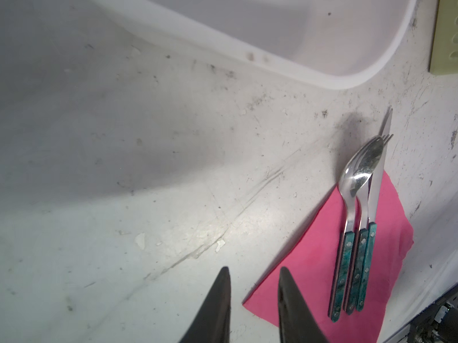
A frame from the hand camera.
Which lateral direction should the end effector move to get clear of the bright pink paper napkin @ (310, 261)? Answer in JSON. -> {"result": "left"}
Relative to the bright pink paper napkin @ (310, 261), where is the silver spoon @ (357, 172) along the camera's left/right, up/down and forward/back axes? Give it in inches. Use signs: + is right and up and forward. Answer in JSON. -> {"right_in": 1.5, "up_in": 3.4, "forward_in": -0.8}
